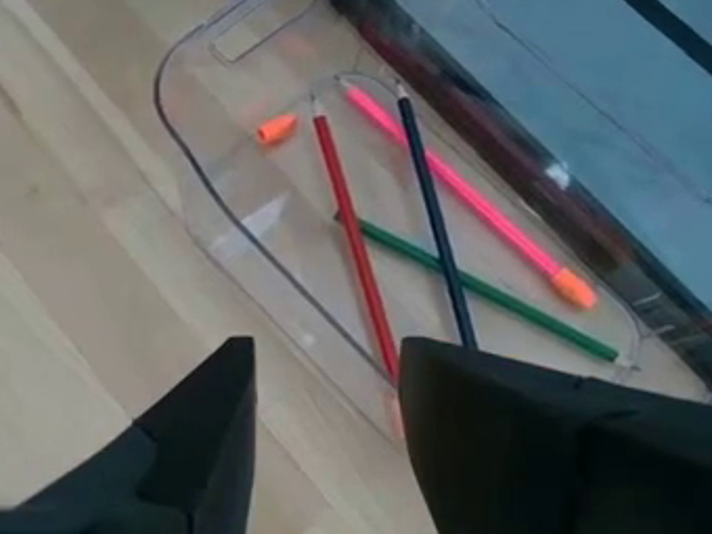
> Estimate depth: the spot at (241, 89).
Maybe 0.381 m.
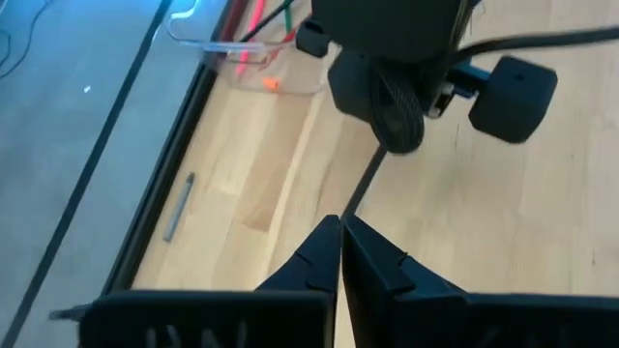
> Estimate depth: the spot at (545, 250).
Maybe 0.276 m.
